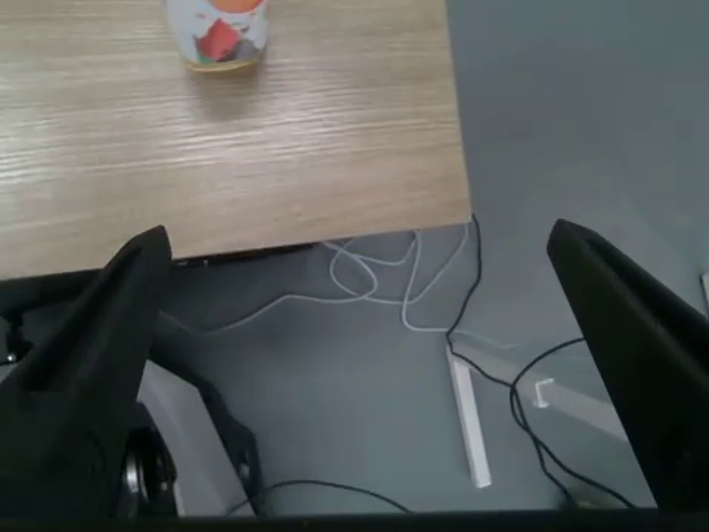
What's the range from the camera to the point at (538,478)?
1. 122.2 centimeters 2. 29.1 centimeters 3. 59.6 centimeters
1
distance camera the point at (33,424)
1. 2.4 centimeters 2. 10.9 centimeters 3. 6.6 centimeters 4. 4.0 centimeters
3
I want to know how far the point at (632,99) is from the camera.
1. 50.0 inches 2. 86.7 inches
1
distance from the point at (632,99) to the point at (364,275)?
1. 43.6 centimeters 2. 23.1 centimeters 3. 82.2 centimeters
3
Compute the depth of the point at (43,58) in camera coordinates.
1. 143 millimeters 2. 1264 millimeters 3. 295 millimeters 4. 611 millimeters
3
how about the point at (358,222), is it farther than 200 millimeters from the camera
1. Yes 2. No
1
